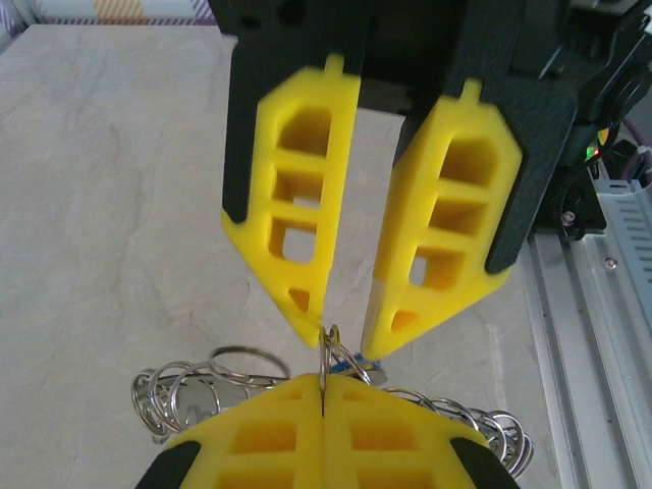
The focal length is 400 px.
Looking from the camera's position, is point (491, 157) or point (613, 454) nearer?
point (491, 157)

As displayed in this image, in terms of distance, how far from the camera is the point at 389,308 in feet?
0.30

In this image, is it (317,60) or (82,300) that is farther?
(82,300)

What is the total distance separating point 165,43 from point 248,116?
0.62 metres

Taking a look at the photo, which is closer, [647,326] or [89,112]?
[647,326]

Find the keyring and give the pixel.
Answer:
(328, 351)

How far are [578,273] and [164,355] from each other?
35.5 centimetres

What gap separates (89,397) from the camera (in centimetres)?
30.5

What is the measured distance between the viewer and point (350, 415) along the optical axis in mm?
71

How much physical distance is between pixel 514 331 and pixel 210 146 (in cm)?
36.5

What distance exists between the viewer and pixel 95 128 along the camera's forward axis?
0.49m

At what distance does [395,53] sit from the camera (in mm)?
97

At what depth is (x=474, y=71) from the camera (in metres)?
0.08

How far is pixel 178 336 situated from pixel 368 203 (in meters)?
0.21

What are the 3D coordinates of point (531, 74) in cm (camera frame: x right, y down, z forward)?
(4.0, -3.3, 7.6)

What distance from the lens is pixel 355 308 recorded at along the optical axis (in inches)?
13.24

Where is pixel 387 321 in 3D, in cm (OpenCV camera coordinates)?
(1.6, 1.8, 9.3)

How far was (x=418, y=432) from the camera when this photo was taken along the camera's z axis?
66mm
